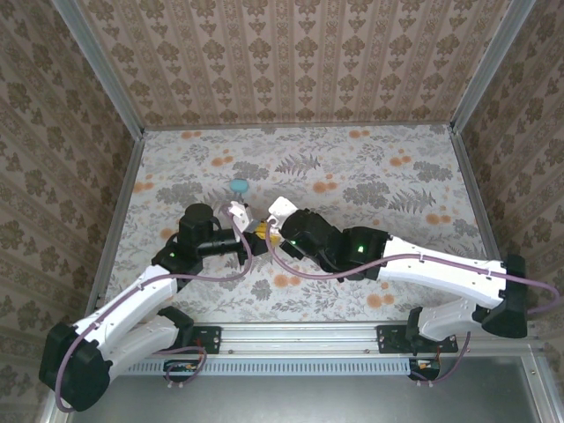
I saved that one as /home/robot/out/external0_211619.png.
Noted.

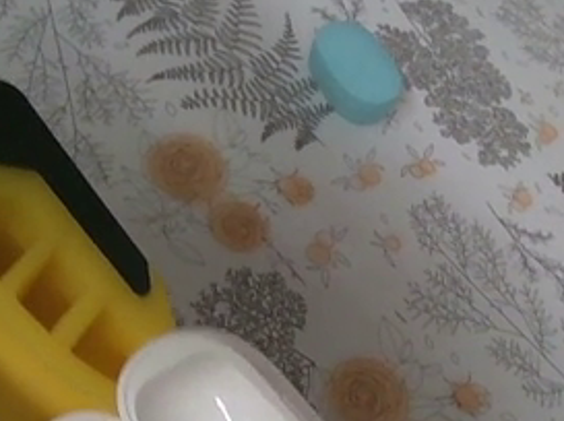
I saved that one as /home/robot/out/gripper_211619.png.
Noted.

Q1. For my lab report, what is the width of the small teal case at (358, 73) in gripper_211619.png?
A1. 4.4 centimetres

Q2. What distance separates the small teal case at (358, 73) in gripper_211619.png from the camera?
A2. 44.4 centimetres

